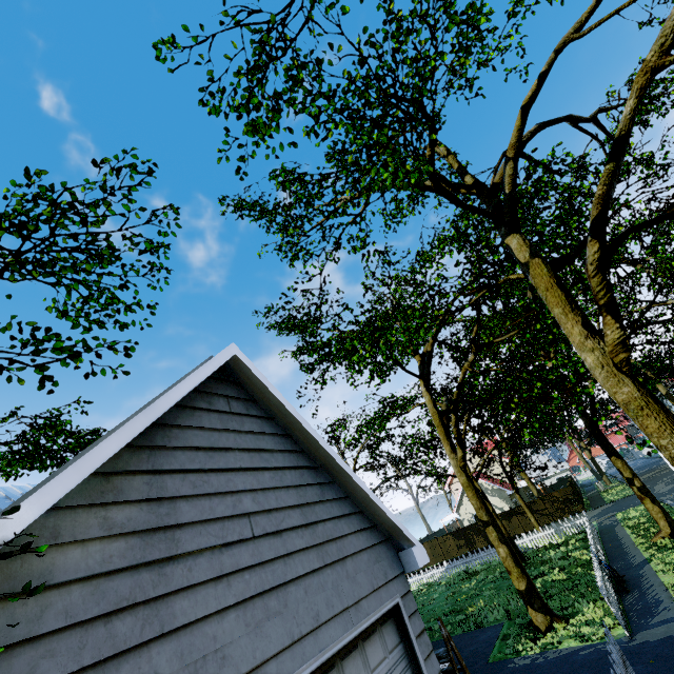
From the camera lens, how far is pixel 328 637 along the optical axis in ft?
12.1

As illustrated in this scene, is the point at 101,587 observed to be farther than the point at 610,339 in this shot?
No

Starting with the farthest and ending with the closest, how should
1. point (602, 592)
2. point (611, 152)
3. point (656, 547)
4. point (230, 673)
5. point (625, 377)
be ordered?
point (656, 547), point (602, 592), point (625, 377), point (611, 152), point (230, 673)

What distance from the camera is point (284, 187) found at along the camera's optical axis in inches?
249

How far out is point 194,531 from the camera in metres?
3.21

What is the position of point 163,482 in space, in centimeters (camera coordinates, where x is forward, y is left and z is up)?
(323, 166, -140)

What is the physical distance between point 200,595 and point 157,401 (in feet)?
5.77

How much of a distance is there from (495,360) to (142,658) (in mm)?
10776

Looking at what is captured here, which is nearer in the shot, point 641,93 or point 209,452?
point 209,452

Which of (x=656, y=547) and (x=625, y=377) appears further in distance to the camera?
(x=656, y=547)

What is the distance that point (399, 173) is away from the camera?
6.04 metres

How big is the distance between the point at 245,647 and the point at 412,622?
310 cm

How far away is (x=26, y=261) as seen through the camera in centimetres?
263

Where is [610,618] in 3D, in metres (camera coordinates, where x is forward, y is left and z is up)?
(9.27, -7.51, -7.75)

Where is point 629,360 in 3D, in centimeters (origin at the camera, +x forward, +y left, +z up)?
(516, -447, -36)

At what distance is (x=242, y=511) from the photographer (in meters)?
3.74

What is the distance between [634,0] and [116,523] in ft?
38.1

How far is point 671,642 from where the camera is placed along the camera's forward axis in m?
7.34

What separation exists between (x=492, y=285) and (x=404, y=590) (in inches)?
272

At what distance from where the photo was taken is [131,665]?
2.35m

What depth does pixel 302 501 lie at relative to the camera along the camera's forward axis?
4.57 m

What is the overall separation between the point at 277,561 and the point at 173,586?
1.24 metres

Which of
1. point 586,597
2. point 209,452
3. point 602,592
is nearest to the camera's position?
point 209,452
